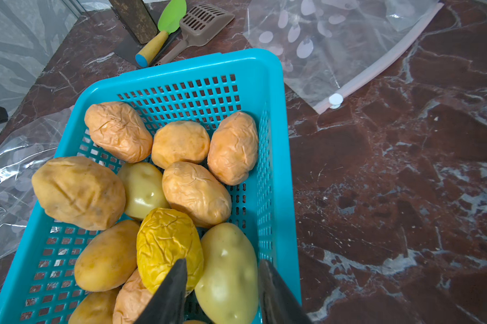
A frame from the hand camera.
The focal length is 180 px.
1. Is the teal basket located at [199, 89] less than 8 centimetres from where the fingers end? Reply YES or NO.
NO
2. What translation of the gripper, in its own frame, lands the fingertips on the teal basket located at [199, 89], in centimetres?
left: 3 / up: 6 / forward: 18
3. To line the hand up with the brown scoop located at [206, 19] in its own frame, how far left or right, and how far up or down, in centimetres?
left: 3 / up: 17
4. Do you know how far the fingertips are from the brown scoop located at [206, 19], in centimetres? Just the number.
43
